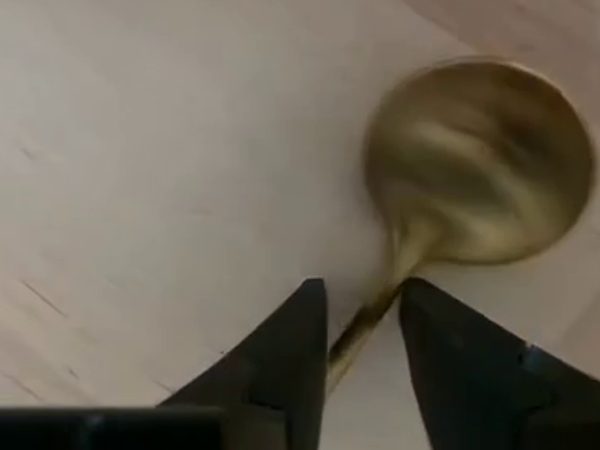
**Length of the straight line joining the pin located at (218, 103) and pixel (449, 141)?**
I don't see the pin anywhere in the frame.

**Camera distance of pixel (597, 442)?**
About 47 mm.

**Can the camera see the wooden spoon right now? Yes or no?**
No.

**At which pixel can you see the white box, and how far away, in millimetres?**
No white box in view, so I can't say.

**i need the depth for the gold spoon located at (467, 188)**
About 99 mm.

